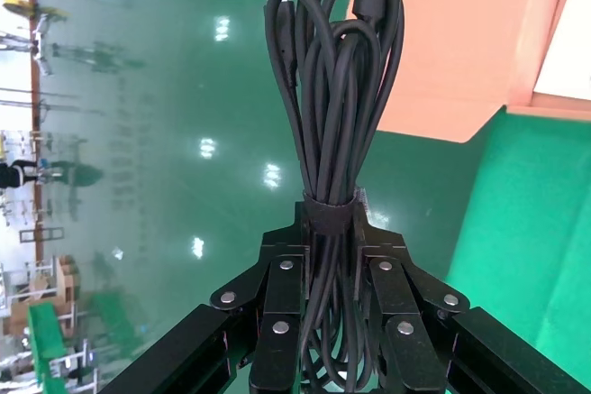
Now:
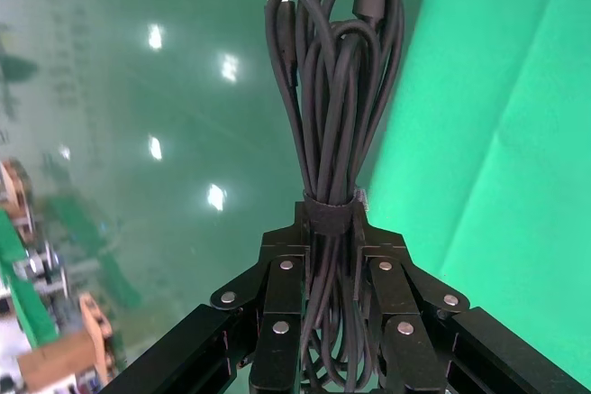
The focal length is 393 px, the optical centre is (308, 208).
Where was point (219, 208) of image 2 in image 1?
hidden
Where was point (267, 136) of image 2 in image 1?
hidden
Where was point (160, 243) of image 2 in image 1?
hidden
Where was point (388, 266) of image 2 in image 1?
on the gripper
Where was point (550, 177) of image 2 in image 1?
out of view
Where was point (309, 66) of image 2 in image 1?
on the gripper
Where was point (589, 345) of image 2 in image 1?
out of view
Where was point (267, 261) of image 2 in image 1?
on the gripper
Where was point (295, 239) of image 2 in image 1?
on the gripper
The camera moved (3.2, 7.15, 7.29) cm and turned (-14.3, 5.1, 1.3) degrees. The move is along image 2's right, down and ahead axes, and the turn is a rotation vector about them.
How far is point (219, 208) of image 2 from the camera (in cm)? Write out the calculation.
Match in image 1: hidden, so can't triangulate
Depth by eye ≈ 73.3 cm
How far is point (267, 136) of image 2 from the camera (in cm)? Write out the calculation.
Match in image 1: hidden, so can't triangulate
Depth by eye ≈ 58.3 cm
